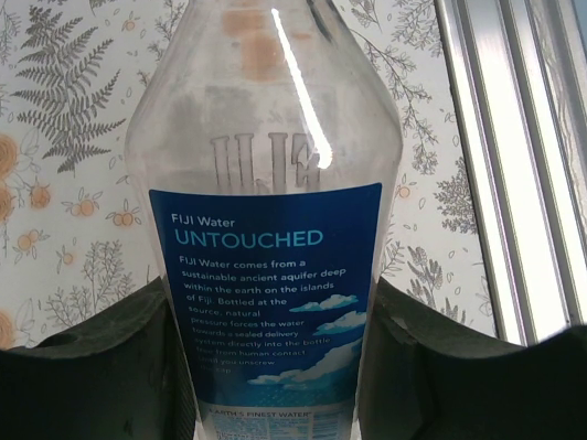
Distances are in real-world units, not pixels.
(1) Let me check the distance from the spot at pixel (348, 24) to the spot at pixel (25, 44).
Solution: 278 mm
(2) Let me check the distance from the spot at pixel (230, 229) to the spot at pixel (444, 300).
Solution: 259 mm
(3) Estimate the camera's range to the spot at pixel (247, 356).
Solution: 94 mm
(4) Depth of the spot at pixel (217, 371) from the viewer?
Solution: 97 mm
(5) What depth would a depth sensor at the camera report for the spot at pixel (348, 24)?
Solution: 328 mm
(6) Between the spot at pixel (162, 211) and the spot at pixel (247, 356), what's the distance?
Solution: 38 mm
